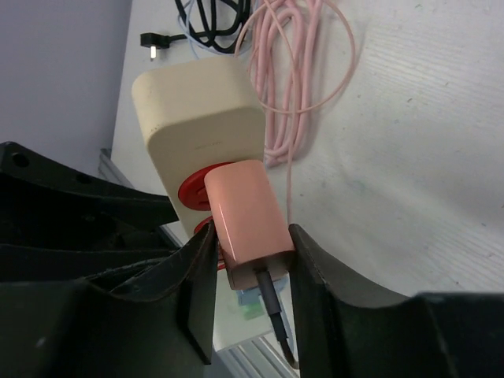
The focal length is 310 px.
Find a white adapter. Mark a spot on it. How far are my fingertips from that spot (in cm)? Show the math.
Where the fingertips would meet: pixel (255, 231), depth ≈ 14.9 cm
White adapter: pixel (200, 113), depth ≈ 10.1 cm
Forward = object depth − fingertip depth = 10.1 − 14.9 = -4.8 cm
Right of the fingertips ≈ -1.7 cm
Down from the fingertips ≈ -4.4 cm
Total distance = √(forward² + right² + down²) = √((-4.8)² + (-1.7)² + (-4.4)²) = 6.7 cm
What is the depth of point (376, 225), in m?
0.272
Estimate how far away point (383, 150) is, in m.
0.262
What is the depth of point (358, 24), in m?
0.269
